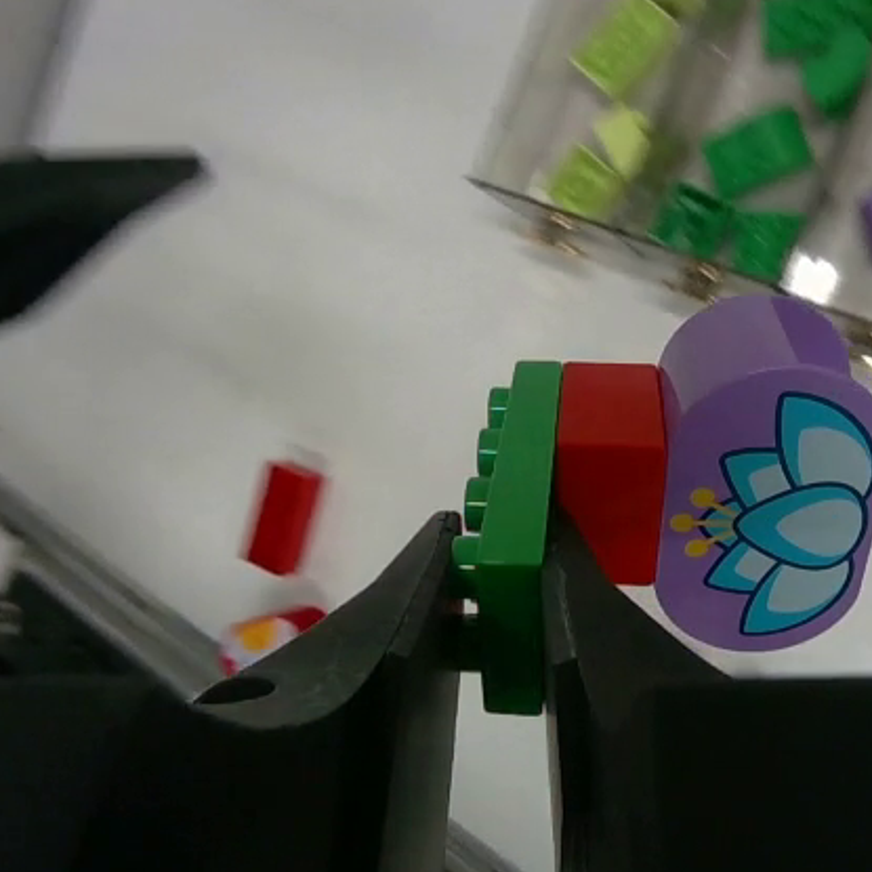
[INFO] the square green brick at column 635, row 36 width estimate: 0.047 m.
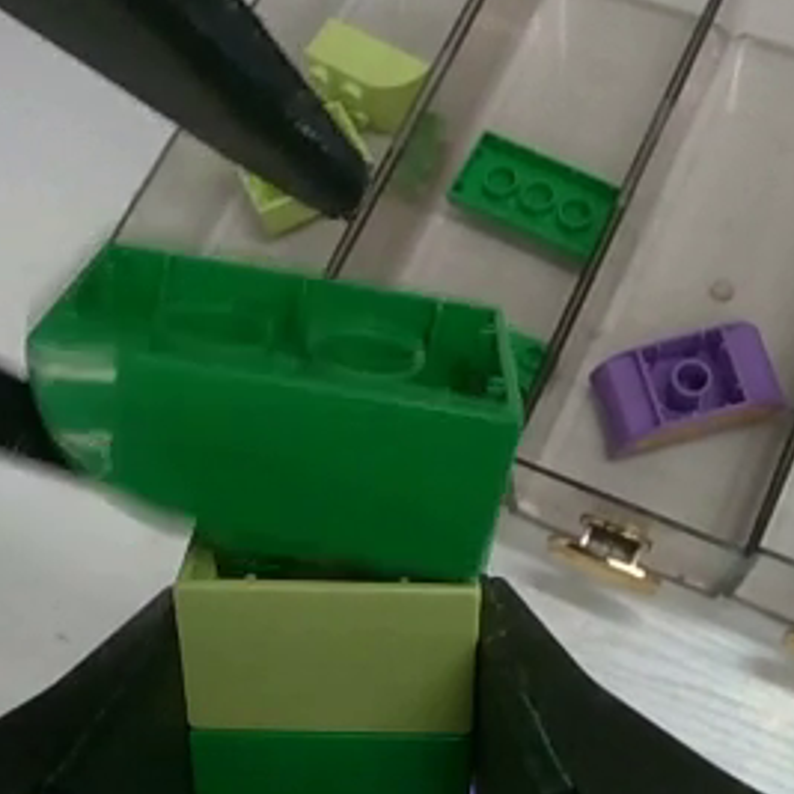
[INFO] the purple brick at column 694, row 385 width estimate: 0.036 m.
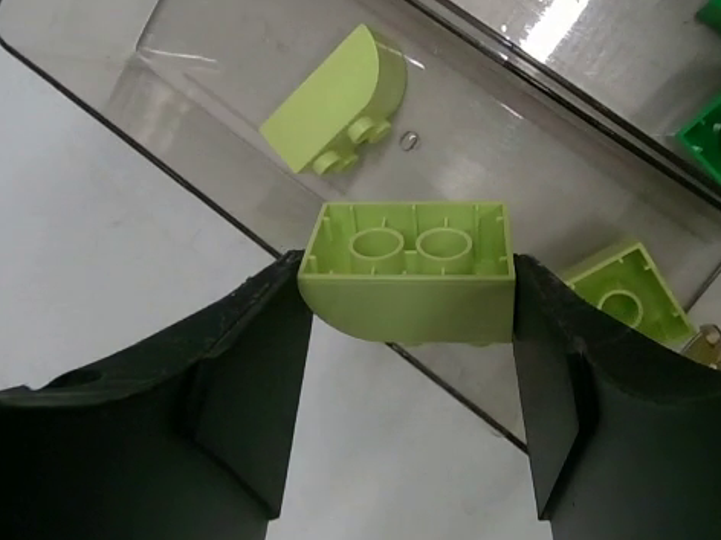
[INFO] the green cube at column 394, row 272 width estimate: 0.047 m.
